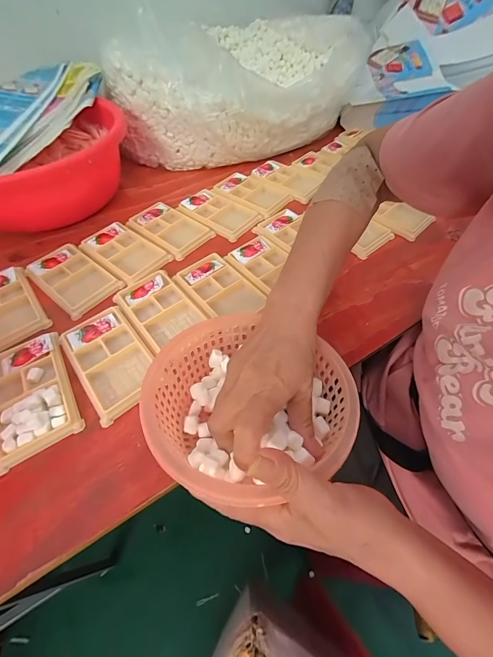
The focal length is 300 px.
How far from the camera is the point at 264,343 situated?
0.252 meters

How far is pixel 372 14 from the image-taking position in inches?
36.36

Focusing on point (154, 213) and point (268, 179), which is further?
point (268, 179)

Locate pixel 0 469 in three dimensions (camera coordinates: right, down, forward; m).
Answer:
(-0.230, 0.130, 0.290)

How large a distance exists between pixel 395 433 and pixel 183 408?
0.234 meters

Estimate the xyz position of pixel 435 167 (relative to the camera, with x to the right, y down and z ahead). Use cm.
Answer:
(16.0, -13.7, 24.3)

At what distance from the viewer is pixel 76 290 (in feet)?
1.382

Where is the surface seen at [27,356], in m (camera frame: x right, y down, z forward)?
(-0.249, 0.030, 0.345)

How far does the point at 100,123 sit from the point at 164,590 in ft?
3.370

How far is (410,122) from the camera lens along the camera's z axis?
266 mm

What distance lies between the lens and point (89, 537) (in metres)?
0.262

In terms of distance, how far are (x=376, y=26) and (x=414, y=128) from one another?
89.2 centimetres

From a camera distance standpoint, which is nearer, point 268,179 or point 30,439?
point 30,439

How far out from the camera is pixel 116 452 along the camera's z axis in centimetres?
30.0

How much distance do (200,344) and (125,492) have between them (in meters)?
0.148

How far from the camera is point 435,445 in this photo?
243mm

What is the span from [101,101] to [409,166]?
53.6cm

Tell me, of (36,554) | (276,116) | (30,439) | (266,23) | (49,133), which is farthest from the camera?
(266,23)

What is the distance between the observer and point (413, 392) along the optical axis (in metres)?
0.351

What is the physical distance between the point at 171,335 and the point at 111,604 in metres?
0.744

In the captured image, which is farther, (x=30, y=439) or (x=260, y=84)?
(x=260, y=84)

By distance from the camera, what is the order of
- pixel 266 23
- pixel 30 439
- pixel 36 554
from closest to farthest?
pixel 36 554 → pixel 30 439 → pixel 266 23

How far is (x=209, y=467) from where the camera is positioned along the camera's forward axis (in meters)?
0.224
